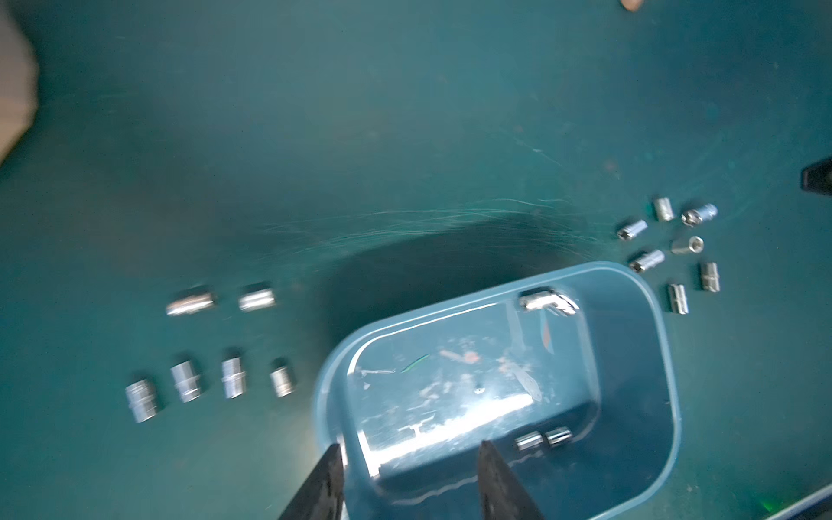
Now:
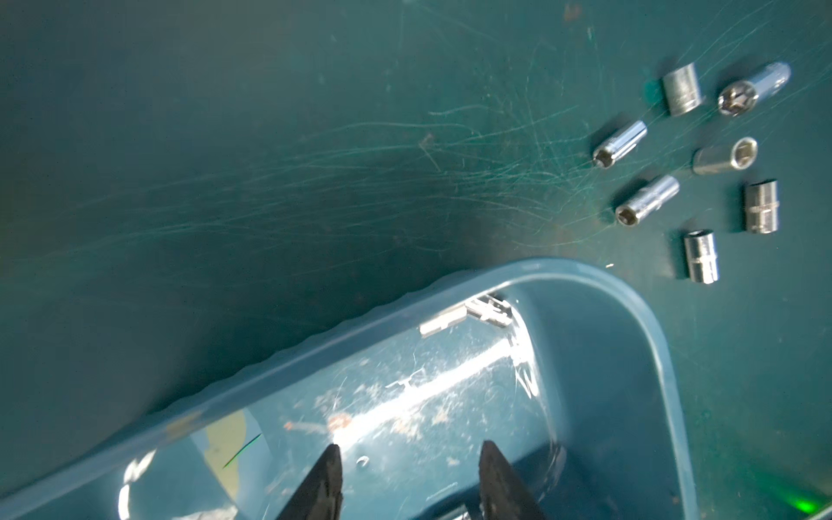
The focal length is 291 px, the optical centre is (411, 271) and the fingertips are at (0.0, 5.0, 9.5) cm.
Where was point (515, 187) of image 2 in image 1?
[577, 242]
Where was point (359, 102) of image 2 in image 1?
[506, 189]
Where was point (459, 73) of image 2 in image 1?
[554, 183]
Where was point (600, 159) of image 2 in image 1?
[622, 236]
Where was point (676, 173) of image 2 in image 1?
[662, 250]
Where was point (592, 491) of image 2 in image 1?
[618, 433]
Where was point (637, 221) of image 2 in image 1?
[642, 271]
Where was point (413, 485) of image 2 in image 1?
[505, 411]
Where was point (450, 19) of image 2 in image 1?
[552, 160]
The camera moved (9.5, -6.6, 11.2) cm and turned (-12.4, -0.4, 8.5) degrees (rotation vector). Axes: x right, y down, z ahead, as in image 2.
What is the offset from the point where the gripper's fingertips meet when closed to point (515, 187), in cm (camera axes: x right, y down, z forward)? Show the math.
Match in image 1: (577, 242)
Lens distortion: small
Without the rotation = (577, 242) rotated by (12.4, 0.4, -8.5) degrees = (578, 149)
Shift in x = 578 - 515 = 63 px
Pixels from centre = 578 - 411 = 167 px
Depth = (focal length * move right - pixels from centre * move ahead) / shift = (291 * 9.5 - 167 * 11.2) / 63 = (2764.5 - 1870.4) / 63 = 894.1 / 63 = 14.2 cm
Right of the camera: about 5.0 cm
Down from the camera: about -3.8 cm
From the fingertips = (right, down, depth) - fingertips = (5.0, -3.8, 14.2) - (0.0, 5.0, 9.5) = (5.0, -8.8, 4.7) cm
Would the fingertips close on that exact spot? no
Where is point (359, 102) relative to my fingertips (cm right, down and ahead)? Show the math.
Match in image 1: (506, 189)
Lens distortion: small
Without the rotation = (506, 189) rotated by (12.4, 0.4, -8.5) degrees = (498, 100)
Shift in x = 498 - 359 = 139 px
Pixels from centre = 498 - 411 = 87 px
Depth = (focal length * move right - pixels from centre * move ahead) / shift = (291 * 9.5 - 87 * 11.2) / 139 = (2764.5 - 974.4) / 139 = 1790.1 / 139 = 12.9 cm
Right of the camera: about -2.3 cm
Down from the camera: about -7.0 cm
From the fingertips = (right, down, depth) - fingertips = (-2.3, -7.0, 12.9) - (0.0, 5.0, 9.5) = (-2.3, -12.0, 3.4) cm
Would the fingertips close on that exact spot? no
